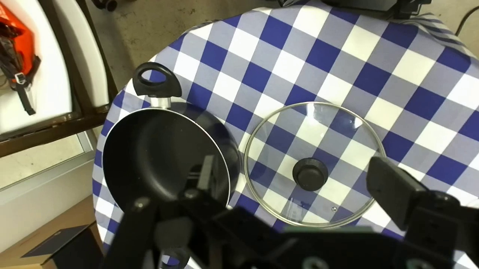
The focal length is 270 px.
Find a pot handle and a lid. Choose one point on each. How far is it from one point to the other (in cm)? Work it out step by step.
Pot handle: pixel (165, 89), depth ≈ 44.3 cm
Lid: pixel (313, 145), depth ≈ 49.6 cm
Offset in the image plane ≈ 26.9 cm
Depth offset = 49.6 − 44.3 = 5.3 cm
Total distance = √(offset in the image plane² + depth offset²) = √(26.9² + 5.3²) = 27.4 cm
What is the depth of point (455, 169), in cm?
44.5
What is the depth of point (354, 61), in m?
0.445
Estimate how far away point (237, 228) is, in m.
0.088
